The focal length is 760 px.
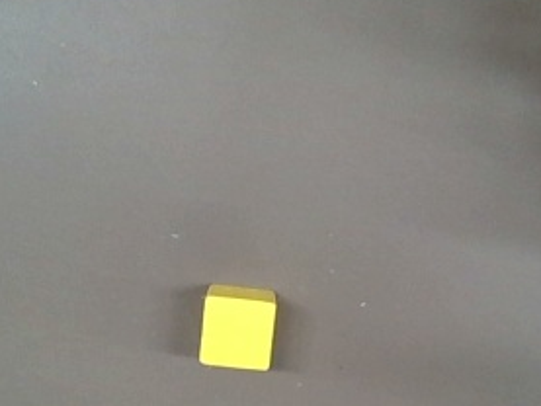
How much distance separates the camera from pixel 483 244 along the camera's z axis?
0.569 metres

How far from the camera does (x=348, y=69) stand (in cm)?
55.9

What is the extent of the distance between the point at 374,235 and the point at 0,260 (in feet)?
0.921

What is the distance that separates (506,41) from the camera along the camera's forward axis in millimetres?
557

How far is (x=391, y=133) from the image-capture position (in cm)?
56.2

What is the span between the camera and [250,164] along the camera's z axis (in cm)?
56.4

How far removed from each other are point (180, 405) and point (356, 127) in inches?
9.85

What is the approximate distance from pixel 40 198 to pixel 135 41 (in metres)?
0.135

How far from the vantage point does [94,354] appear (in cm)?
57.4

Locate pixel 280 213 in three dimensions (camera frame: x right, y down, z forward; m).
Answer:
(0.007, 0.009, 0.566)

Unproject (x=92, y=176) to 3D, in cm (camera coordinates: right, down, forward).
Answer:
(-13.1, -1.9, 56.4)

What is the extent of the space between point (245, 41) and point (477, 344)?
0.944 ft

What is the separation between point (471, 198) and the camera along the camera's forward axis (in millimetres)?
566

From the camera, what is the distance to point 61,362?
574mm

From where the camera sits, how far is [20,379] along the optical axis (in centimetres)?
57.5

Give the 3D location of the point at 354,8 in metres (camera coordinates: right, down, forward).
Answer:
(0.061, -0.140, 0.555)

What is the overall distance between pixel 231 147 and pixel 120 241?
0.109m

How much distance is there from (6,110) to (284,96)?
0.203m
